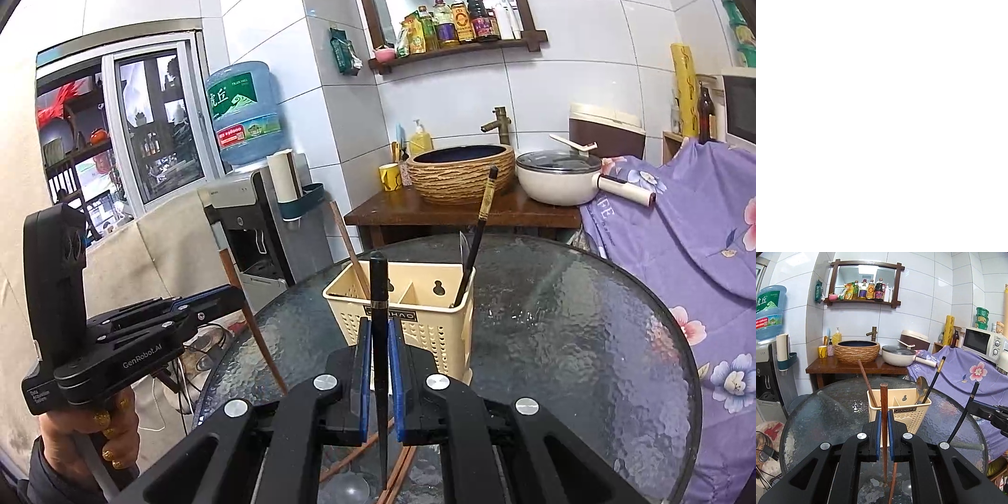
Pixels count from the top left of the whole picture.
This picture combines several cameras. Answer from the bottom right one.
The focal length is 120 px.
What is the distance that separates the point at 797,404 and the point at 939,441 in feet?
3.161

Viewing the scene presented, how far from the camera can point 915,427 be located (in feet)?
0.940

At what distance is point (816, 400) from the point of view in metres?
0.459

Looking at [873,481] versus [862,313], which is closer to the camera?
[873,481]

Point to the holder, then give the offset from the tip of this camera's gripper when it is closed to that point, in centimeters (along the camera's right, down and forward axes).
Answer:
(911,416), offset (6.6, 5.1, 13.3)

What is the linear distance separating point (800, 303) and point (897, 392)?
929 mm

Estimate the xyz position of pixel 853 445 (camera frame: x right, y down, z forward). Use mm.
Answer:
(-19, 44, 68)

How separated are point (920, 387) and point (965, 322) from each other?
1250 millimetres

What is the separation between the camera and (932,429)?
0.368 meters

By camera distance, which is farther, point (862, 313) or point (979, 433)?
point (862, 313)

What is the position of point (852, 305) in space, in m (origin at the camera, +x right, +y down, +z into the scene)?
(-0.303, -0.732, 1.025)

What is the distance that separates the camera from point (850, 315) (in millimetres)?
1066

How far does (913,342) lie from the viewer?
40.68 inches

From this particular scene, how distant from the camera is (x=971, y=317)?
0.859 metres

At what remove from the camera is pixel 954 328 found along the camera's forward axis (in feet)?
3.481

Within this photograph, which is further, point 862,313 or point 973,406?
point 862,313

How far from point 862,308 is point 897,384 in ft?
2.899

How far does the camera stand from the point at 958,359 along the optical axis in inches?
35.65
